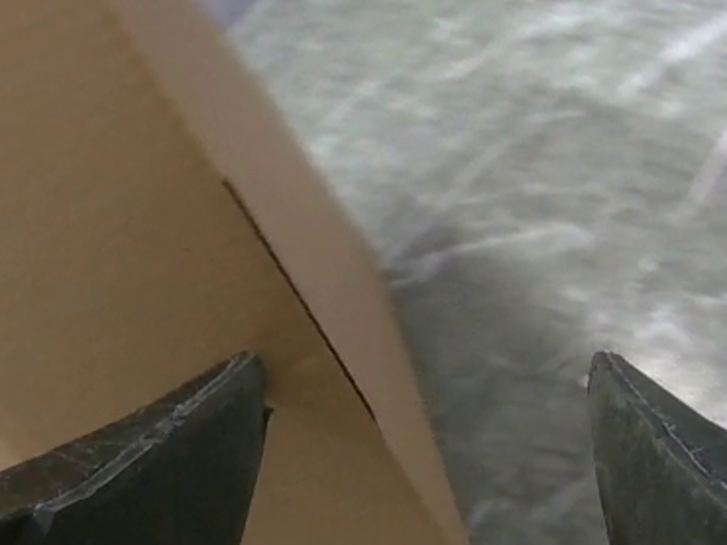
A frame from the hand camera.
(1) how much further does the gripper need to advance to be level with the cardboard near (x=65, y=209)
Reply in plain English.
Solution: The along-axis distance from the fingertips to the cardboard near (x=65, y=209) works out to 1.5 centimetres.
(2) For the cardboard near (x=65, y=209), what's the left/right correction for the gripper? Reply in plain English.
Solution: The lateral move that lines the hand up with the cardboard near (x=65, y=209) is 6.3 centimetres left.
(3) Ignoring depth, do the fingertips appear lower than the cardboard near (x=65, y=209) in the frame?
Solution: Yes.
